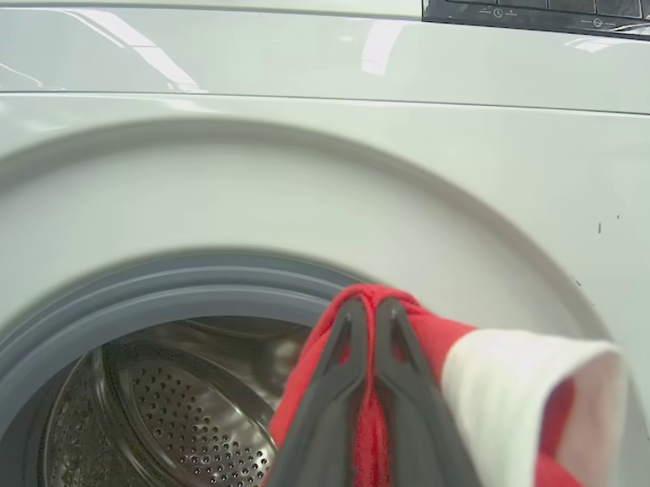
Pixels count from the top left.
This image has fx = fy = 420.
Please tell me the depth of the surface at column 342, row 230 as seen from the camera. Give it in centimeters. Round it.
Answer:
21 centimeters.
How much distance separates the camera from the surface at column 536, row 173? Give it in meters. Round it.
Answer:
0.19 meters.
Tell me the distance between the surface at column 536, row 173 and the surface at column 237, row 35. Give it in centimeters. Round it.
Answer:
16 centimeters.
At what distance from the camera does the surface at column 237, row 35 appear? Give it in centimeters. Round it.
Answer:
21 centimeters.
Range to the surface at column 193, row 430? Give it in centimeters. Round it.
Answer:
59 centimeters.
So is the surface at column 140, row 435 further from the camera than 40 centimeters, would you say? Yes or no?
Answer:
Yes.
